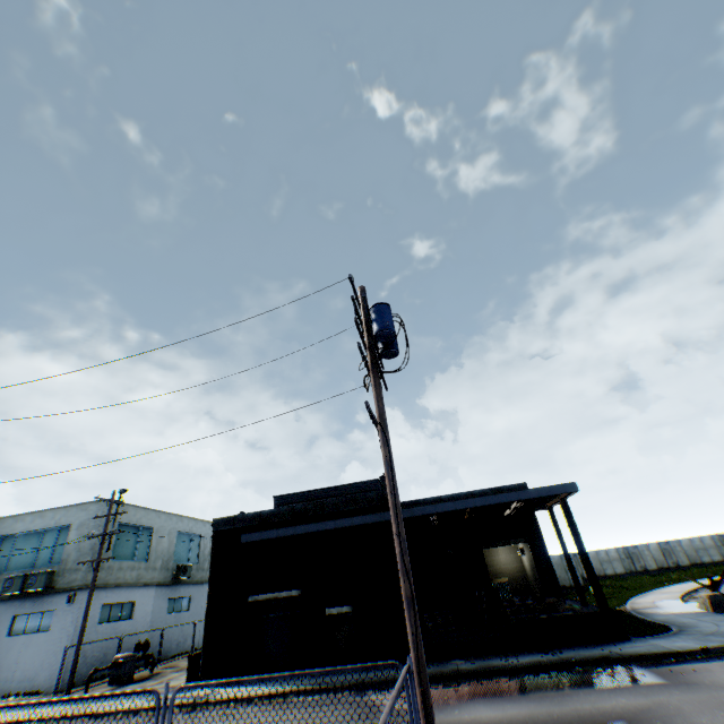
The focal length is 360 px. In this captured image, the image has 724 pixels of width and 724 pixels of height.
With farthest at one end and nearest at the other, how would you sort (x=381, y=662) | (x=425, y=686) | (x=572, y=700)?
(x=572, y=700), (x=425, y=686), (x=381, y=662)

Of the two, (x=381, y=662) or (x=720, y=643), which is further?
(x=720, y=643)

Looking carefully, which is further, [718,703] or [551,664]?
[551,664]

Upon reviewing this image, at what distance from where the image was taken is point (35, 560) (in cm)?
2356

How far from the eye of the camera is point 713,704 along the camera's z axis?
8.52 metres

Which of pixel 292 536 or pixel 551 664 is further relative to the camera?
pixel 292 536

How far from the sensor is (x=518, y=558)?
2611cm

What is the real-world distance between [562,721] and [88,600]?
23.4 meters

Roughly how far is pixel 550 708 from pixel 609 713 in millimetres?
1404

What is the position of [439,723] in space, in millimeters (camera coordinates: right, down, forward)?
(2039, 9509, 9523)

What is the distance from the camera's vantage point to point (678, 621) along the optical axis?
54.7 ft

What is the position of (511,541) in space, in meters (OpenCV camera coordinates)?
(8.36, 10.00, 20.19)

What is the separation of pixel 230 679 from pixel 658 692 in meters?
11.4

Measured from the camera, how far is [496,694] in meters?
11.1

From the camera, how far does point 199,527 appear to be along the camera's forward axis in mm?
33656

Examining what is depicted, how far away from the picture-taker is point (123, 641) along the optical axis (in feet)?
78.5

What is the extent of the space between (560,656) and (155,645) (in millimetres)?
27589

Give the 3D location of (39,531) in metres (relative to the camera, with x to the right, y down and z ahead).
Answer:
(-21.96, 11.50, 24.61)

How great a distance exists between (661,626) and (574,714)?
10.6 meters

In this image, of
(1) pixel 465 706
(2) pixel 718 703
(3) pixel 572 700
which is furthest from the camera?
(1) pixel 465 706

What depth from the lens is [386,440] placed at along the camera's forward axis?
24.6 ft

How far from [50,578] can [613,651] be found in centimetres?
2978

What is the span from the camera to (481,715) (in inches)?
381
